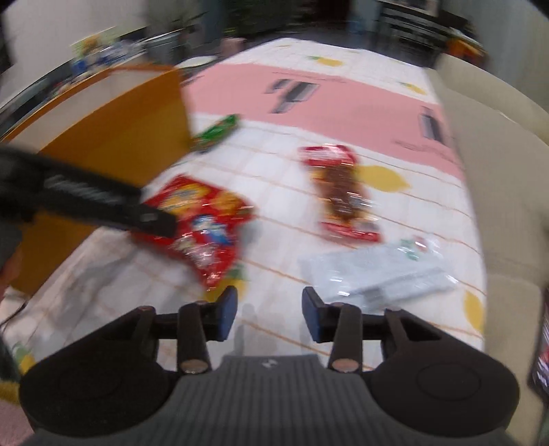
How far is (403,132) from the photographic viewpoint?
1.149 feet

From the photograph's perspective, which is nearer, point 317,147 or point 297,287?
point 297,287

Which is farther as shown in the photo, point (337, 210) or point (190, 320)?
point (337, 210)

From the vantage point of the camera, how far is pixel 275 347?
17.2 cm

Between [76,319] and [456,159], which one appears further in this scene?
[456,159]

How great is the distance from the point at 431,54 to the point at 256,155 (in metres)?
3.915

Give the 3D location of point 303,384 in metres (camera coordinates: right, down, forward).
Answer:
(0.007, 0.033, 0.049)

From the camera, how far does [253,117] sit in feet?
1.210

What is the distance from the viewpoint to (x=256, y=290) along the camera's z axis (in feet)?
0.655

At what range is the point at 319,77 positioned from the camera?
0.493 m

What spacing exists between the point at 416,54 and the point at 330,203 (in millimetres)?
3988

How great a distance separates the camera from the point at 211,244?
0.182 m

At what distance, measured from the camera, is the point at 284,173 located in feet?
0.929

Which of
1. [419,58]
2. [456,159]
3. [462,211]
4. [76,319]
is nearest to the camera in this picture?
[76,319]

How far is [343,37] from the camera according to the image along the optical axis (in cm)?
291.9

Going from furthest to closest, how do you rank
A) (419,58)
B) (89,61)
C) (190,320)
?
1. (419,58)
2. (89,61)
3. (190,320)

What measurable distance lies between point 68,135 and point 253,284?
21.1 centimetres

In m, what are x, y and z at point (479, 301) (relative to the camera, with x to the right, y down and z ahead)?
(0.197, 0.065, 0.178)

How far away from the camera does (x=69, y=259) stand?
21.5 cm

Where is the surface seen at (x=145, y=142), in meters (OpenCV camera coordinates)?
(-0.136, -0.097, 0.245)

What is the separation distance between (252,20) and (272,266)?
10.594 ft

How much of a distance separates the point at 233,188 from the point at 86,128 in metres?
0.165

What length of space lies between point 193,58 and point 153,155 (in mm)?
1641
